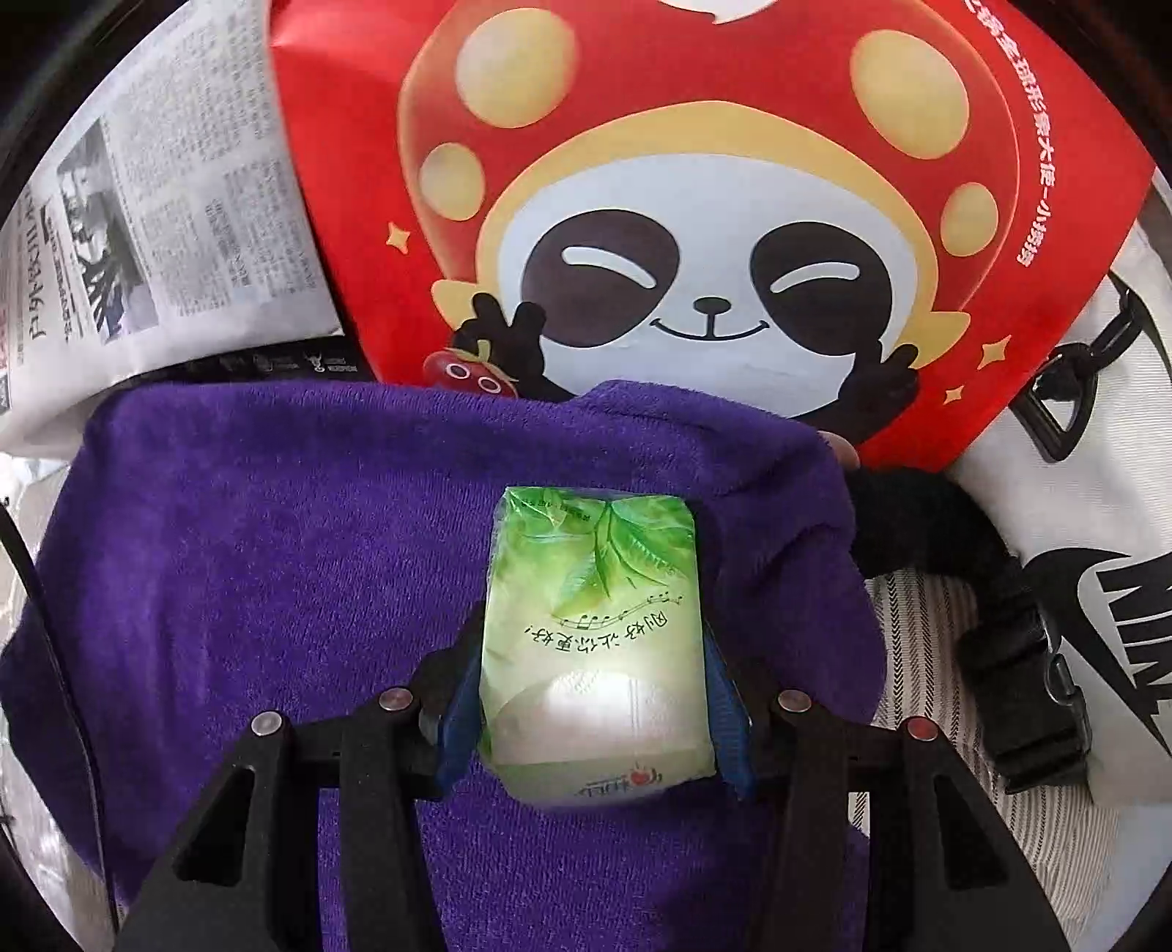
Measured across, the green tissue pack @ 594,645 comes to 5.2 centimetres.
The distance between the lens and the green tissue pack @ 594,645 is 10.2 centimetres.
